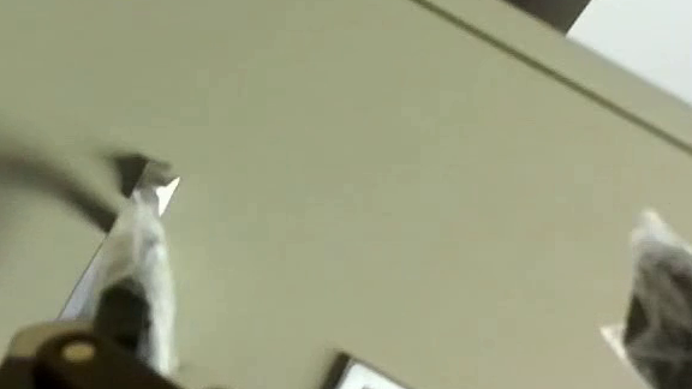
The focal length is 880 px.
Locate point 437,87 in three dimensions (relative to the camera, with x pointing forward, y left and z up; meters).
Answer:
(0.358, -0.035, 0.043)

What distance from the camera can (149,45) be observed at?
334mm

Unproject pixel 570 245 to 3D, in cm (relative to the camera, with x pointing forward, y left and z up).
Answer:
(35.6, -8.5, -2.0)

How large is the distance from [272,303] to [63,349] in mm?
215

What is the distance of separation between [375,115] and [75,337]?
245mm

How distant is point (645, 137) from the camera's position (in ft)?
1.248

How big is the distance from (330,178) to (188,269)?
0.212 feet

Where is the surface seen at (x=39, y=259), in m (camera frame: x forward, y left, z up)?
(0.310, 0.112, -0.024)

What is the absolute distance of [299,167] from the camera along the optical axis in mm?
336

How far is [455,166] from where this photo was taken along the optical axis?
0.352 metres

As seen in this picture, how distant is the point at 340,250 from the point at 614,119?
0.425 feet

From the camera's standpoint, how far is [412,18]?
36.2 centimetres

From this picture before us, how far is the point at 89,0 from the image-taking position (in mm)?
334

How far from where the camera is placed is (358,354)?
1.077 feet

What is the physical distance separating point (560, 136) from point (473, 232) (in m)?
0.056

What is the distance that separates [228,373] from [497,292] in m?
0.106

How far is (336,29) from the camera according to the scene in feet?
1.156

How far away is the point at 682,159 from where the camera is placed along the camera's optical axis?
0.383 metres
